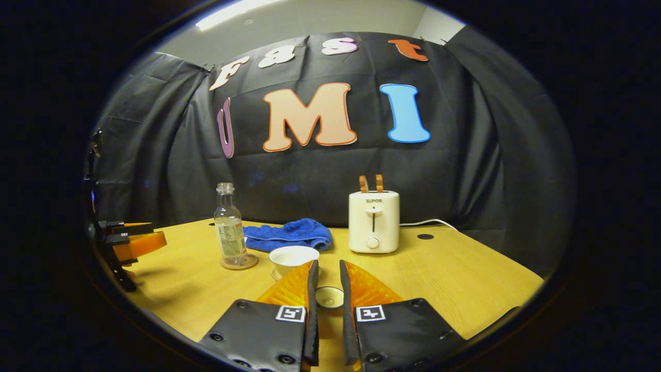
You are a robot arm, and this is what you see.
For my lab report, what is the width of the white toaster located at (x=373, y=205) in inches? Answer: 4.9 in
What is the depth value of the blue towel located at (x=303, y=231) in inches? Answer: 18.2 in
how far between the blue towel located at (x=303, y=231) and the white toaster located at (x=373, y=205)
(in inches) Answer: 8.7 in
